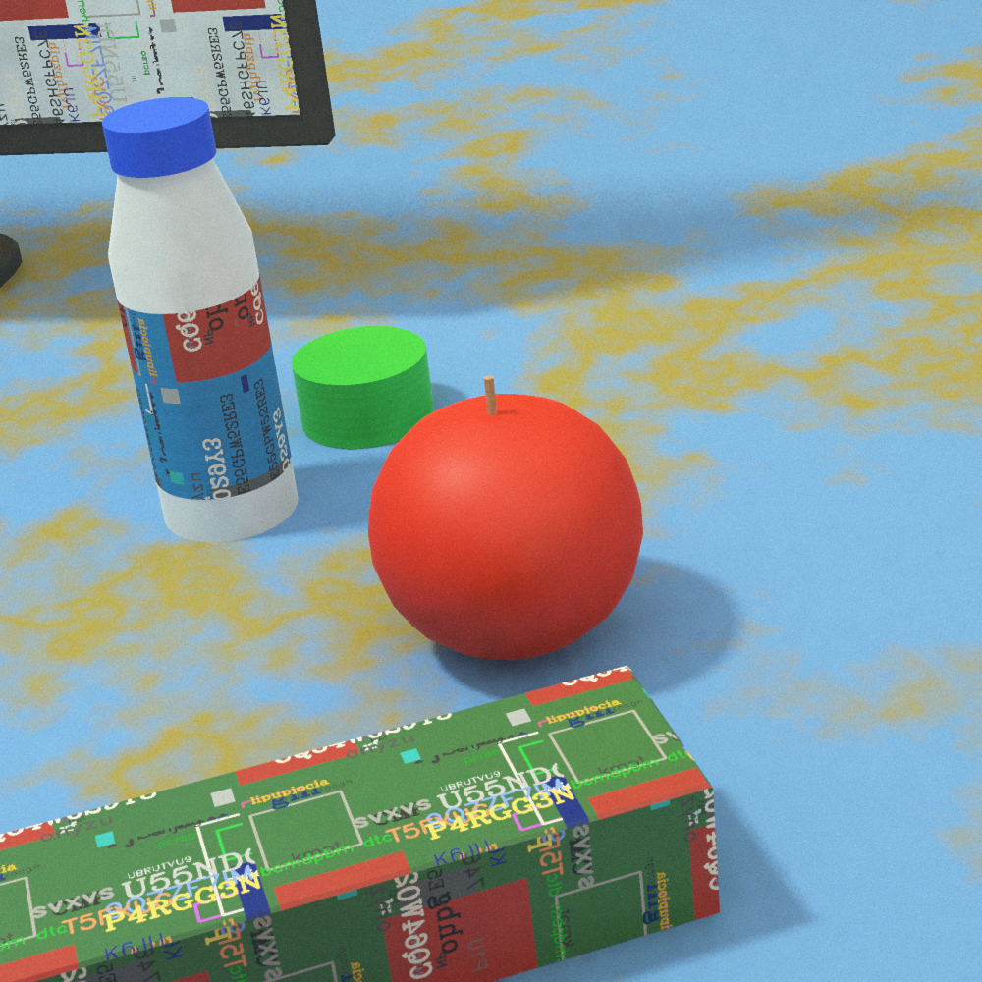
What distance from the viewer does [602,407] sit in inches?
24.97

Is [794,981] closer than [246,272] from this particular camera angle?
Yes

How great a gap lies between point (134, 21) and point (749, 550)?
0.943ft

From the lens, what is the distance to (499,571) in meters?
0.472

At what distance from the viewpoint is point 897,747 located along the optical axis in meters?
0.462

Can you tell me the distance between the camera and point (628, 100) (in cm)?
90.8

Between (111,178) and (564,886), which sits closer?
(564,886)

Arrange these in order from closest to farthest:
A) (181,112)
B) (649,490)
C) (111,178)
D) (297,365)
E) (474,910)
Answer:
(474,910), (181,112), (649,490), (297,365), (111,178)

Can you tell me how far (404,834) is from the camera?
0.396 metres

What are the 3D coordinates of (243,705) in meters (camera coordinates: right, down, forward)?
(-0.065, 0.056, 0.505)

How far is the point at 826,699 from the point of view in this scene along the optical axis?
1.580 feet

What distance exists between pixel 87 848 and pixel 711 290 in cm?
37.8

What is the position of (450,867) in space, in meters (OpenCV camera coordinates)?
(-0.008, 0.076, 0.388)

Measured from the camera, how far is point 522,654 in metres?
0.494

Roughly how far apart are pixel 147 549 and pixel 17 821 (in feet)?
0.421

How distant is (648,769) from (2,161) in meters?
0.623

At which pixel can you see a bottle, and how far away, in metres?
(195,326), 0.547 metres

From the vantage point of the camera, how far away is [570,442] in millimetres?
484
